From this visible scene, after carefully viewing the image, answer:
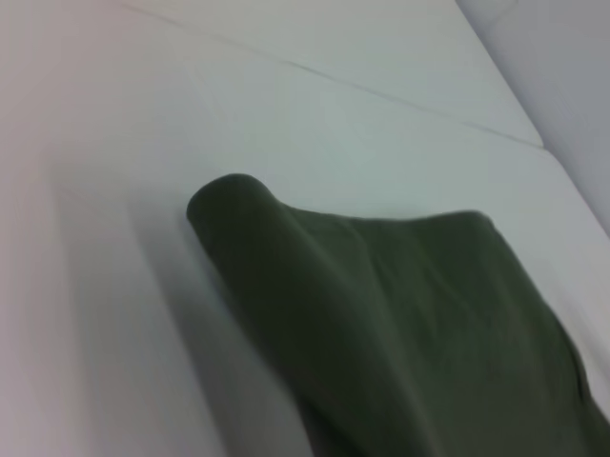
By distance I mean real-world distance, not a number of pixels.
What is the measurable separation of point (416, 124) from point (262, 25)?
0.163m

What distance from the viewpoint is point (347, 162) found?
381 millimetres

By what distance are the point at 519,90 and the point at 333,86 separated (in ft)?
1.493

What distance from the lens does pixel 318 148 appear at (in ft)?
1.202

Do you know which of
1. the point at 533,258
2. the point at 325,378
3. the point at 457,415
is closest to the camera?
the point at 325,378

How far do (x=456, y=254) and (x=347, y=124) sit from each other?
0.388 feet

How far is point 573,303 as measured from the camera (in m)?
0.509

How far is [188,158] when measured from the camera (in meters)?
0.279

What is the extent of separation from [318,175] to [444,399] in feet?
0.473

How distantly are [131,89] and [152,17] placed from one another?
0.222 ft

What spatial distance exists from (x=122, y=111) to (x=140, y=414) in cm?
14.0

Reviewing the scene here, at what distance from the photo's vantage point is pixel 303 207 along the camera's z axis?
1.050ft

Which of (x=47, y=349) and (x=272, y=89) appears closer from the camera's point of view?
(x=47, y=349)

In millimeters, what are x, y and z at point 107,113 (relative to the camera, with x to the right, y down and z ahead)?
(-85, -53, 261)

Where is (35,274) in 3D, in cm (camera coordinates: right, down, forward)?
(-8.8, 1.4, 19.7)

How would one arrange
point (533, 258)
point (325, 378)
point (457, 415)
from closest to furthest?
point (325, 378)
point (457, 415)
point (533, 258)

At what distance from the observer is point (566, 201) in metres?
0.669

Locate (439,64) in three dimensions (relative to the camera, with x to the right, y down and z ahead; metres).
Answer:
(0.153, -0.183, 0.634)

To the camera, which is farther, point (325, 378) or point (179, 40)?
point (179, 40)

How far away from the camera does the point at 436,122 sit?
53.0cm

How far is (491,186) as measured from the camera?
536 mm

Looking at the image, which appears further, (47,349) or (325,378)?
(325,378)

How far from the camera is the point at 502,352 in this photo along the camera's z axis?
35.3 centimetres
